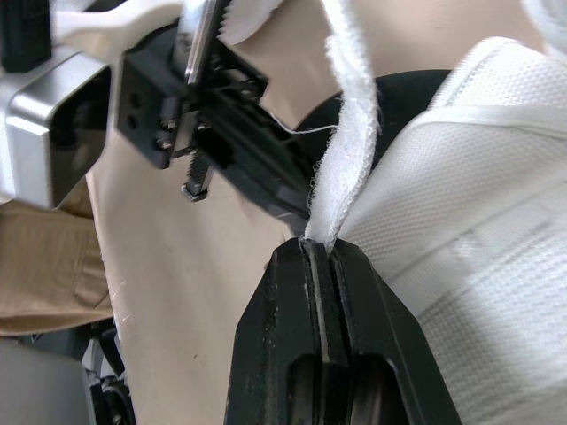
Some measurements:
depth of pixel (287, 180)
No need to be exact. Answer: 13 centimeters.
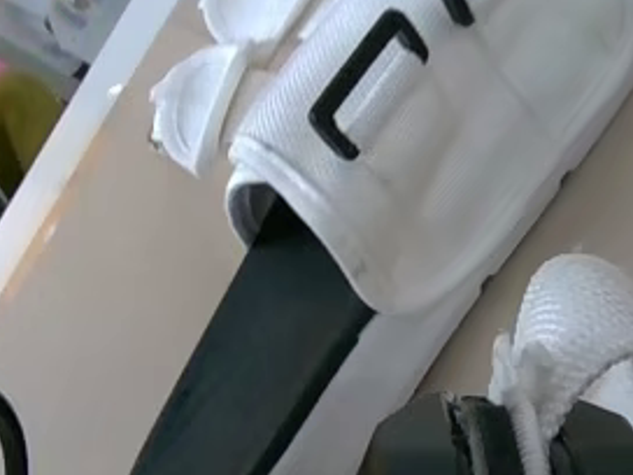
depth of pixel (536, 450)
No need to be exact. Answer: 7 centimeters.
